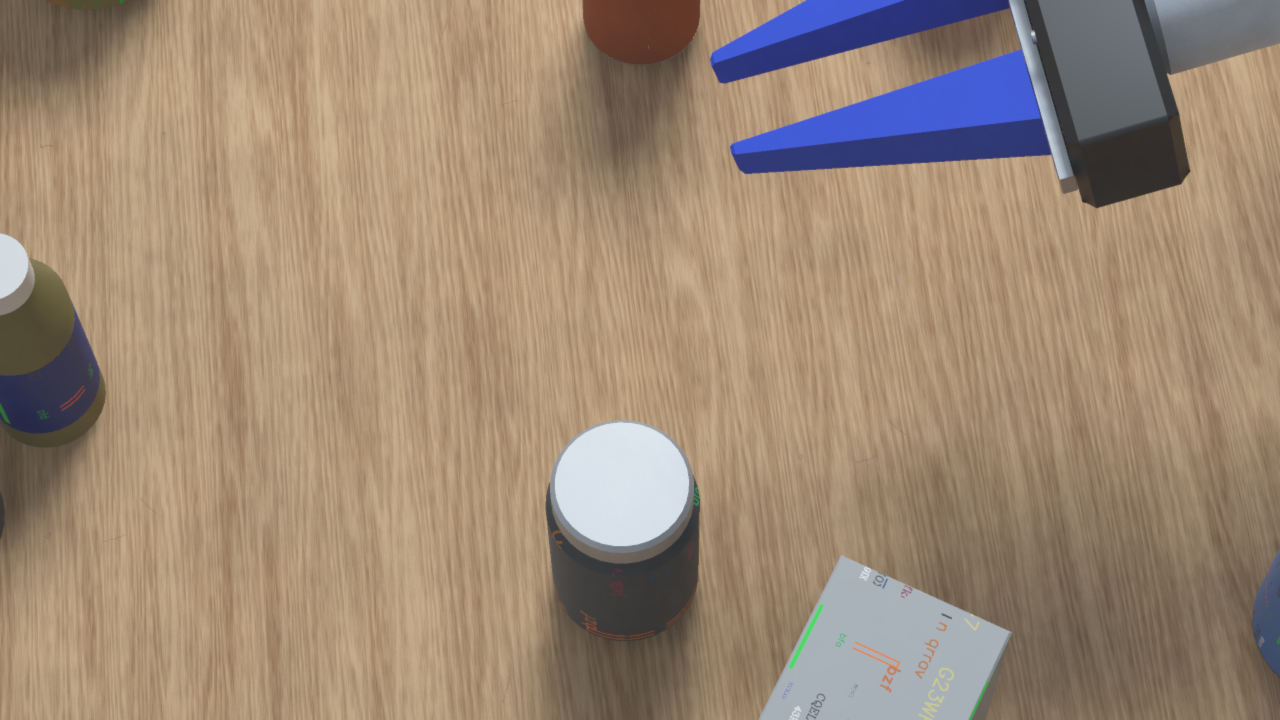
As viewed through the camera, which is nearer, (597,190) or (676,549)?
(676,549)

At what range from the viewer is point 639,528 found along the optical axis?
3.647 ft

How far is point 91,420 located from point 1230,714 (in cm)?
49.1

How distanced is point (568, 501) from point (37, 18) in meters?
0.39

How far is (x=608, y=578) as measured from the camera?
3.704 feet

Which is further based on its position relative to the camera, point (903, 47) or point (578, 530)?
point (903, 47)

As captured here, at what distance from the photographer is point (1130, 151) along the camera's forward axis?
1005 mm

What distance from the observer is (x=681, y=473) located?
1121 mm

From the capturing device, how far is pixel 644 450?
1.13 metres

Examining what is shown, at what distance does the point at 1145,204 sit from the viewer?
1283 mm

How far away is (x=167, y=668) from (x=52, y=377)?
12.8 centimetres

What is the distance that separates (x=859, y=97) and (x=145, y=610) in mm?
389

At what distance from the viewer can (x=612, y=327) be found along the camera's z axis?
1260 millimetres

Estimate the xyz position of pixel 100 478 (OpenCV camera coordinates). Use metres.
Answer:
(-0.228, 0.050, 1.232)

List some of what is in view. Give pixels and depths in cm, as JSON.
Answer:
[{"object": "jar", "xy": [623, 530], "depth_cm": 111.1}]

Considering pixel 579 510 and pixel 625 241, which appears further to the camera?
pixel 625 241

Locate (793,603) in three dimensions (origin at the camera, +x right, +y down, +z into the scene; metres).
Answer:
(0.063, 0.101, 1.204)

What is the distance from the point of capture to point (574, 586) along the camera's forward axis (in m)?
1.16
